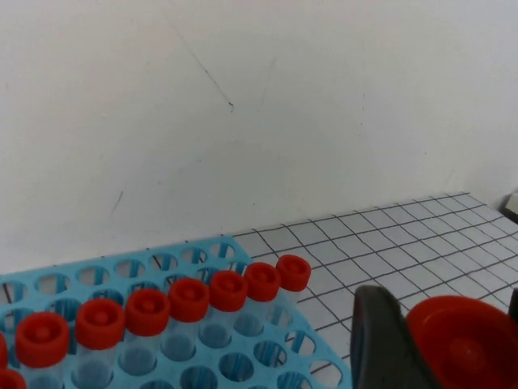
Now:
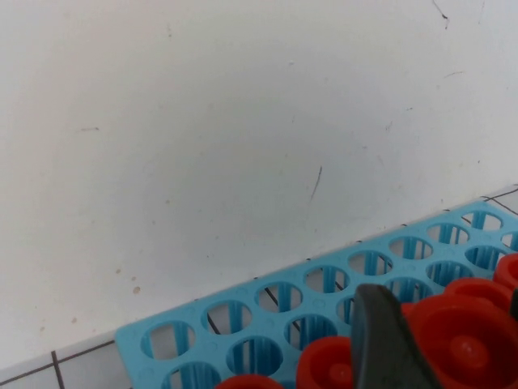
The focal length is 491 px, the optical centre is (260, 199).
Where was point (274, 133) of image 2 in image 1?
[81, 164]
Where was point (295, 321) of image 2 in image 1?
[55, 301]
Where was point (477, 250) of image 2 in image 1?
[206, 269]
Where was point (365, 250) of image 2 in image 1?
[132, 259]
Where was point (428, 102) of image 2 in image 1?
[212, 159]
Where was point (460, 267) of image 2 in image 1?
[188, 278]
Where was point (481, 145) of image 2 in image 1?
[256, 193]
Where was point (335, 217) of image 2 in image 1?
[129, 228]
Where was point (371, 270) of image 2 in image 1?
[135, 273]
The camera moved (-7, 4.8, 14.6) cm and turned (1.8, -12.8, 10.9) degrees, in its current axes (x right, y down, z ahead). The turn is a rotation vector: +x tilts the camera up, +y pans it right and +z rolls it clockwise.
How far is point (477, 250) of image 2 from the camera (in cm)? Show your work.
Match in image 1: (206, 269)
Lens distortion: small
Corrected for the turn = (206, 269) rotated by (-1.8, 12.8, -10.9) degrees = (331, 284)
Shift in x = 331 − 477 = -146 px
Pixels from centre = 331 − 260 = 71 px
Depth = (focal length × move right − pixels from centre × move ahead) / shift = (491 × (-7) − 71 × 14.6) / (-146) = (-3437 − 1036.6) / (-146) = -4473.6 / (-146) = 30.6 cm
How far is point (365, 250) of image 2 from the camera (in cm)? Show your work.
Match in image 1: (132, 259)
Lens distortion: small
Corrected for the turn = (132, 259) rotated by (-1.8, 12.8, -10.9) degrees = (258, 285)
Shift in x = 258 − 365 = -107 px
Pixels from centre = 258 − 260 = -2 px
Depth = (focal length × move right − pixels from centre × move ahead) / shift = (491 × (-7) − (-2) × 14.6) / (-107) = (-3437 − (-29.2)) / (-107) = -3407.8 / (-107) = 31.8 cm
